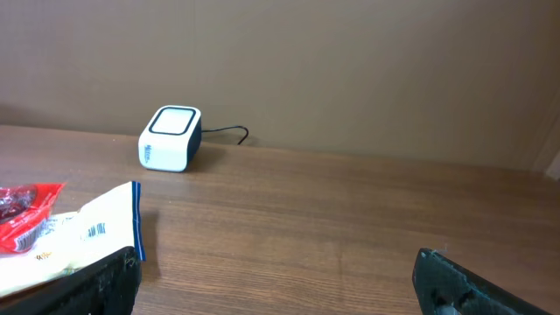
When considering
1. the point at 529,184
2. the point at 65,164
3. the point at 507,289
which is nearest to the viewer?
the point at 507,289

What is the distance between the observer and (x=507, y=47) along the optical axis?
513mm

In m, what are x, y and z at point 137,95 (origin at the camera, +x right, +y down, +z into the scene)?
(-0.307, -0.134, 0.622)

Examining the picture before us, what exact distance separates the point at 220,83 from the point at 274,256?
390 millimetres

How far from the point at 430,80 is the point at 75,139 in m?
0.743

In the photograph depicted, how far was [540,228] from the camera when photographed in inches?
16.76

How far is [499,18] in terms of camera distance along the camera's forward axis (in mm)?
496

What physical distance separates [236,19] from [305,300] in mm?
488

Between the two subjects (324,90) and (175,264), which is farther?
(324,90)

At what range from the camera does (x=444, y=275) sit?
7.8 cm

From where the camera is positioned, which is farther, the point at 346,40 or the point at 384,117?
the point at 384,117

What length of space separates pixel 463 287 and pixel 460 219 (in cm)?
43.7

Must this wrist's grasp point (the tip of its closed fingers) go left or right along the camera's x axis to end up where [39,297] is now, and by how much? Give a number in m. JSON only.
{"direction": "left", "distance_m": 0.051}

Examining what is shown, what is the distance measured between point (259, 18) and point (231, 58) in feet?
0.304

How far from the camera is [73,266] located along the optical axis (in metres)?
0.279

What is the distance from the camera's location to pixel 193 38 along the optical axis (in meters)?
0.560

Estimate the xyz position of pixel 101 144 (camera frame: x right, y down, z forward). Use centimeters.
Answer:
(-36.8, -2.5, 59.2)

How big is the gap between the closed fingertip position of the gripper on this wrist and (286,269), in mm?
250

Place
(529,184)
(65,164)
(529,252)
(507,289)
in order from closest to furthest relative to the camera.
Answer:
1. (507,289)
2. (529,252)
3. (65,164)
4. (529,184)

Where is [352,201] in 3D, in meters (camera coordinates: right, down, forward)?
(0.121, 0.073, 0.459)

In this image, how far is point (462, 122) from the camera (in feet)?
1.903

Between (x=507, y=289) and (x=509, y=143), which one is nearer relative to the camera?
(x=507, y=289)

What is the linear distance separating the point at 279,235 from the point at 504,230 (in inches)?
13.19

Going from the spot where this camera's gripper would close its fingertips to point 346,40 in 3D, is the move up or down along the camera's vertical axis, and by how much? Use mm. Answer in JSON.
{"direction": "up", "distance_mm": 254}

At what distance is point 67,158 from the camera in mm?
529

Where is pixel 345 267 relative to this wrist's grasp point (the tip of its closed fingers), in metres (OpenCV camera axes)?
(0.080, 0.096, 0.239)

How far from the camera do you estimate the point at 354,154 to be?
0.633 metres
